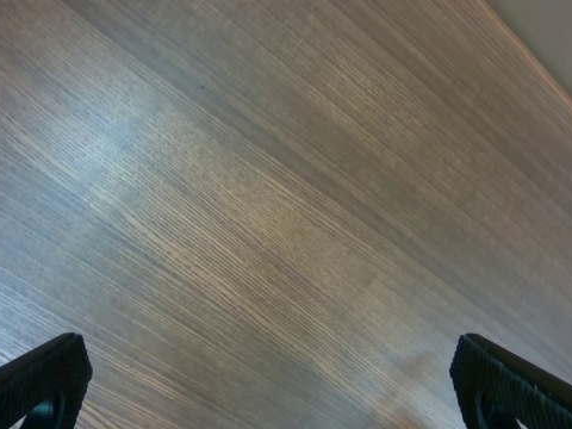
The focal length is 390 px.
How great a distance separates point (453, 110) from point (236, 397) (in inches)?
12.84

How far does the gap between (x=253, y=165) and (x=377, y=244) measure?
13.2 cm

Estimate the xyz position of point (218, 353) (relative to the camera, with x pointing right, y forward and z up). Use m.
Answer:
(-0.055, 0.313, -0.113)

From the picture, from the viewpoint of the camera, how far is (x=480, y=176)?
382mm

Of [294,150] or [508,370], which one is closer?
[508,370]

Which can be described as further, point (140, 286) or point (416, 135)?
point (416, 135)

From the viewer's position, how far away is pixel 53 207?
28.1 centimetres

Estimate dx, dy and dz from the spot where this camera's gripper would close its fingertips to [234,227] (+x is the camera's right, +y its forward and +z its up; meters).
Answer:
(-0.039, 0.222, 0.024)

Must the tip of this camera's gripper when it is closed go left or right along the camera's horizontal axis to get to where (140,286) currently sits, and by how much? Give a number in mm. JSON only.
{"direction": "left", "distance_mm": 110}

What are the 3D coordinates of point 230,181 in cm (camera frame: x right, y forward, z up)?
(-4.6, 31.6, 2.7)

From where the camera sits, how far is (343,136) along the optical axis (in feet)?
1.126

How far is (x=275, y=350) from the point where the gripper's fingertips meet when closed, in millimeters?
245

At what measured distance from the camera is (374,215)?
35.1cm

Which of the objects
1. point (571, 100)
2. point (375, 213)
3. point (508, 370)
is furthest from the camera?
point (571, 100)

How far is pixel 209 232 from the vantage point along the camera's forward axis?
31.1cm

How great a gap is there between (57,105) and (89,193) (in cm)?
6.9

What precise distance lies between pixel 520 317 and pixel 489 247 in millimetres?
81

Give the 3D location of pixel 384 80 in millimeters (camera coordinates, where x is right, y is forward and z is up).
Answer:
(89, 354, 122)

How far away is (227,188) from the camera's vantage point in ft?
1.035

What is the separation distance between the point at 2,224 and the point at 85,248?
58 mm

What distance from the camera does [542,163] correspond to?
402 mm

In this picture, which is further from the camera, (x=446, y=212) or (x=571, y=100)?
(x=571, y=100)

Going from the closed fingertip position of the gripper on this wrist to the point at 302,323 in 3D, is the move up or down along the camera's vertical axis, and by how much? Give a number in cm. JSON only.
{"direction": "down", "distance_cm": 5.9}

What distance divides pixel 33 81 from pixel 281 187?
0.204 m

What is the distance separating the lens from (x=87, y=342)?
0.287 metres

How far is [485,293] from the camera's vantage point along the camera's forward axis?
382 millimetres

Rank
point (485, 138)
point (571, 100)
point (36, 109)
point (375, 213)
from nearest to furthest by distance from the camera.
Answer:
1. point (36, 109)
2. point (375, 213)
3. point (485, 138)
4. point (571, 100)
